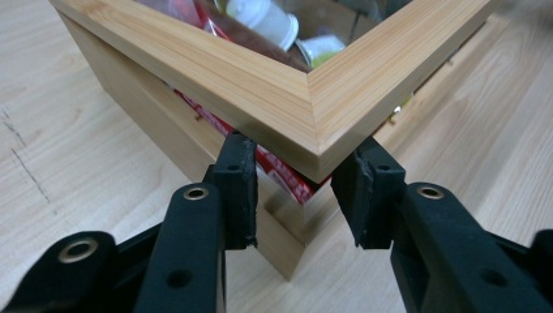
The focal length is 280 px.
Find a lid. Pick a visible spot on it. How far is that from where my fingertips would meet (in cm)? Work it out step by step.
Where the fingertips would meet: pixel (289, 144), depth ≈ 10.8 cm
Lid: pixel (247, 14), depth ≈ 19.6 cm
Forward = object depth − fingertip depth = 19.6 − 10.8 = 8.8 cm
Right of the fingertips ≈ -2.5 cm
Down from the fingertips ≈ -9.4 cm
Distance = √(forward² + right² + down²) = √(8.8² + (-2.5)² + (-9.4)²) = 13.1 cm
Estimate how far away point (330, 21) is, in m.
0.217
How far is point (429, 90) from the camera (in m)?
0.159
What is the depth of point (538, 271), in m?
0.059
